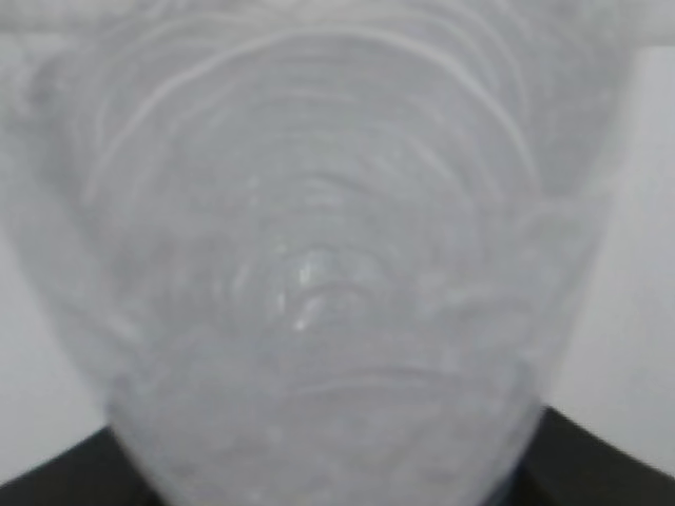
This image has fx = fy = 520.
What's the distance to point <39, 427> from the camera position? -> Around 7.6 in
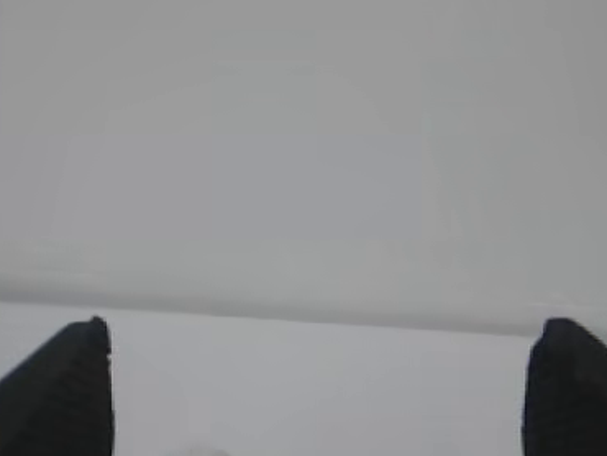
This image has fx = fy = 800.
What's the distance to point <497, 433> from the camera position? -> Around 21.8 in
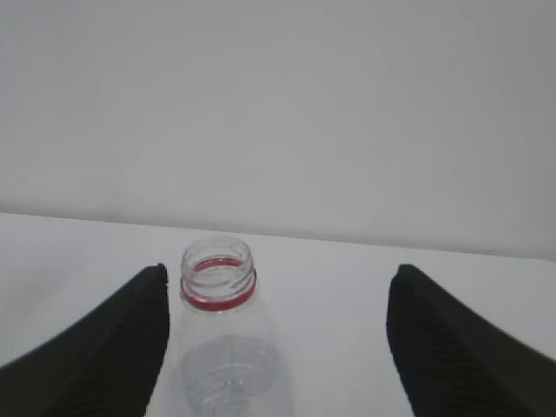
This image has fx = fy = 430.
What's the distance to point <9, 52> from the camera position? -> Around 20.1 in
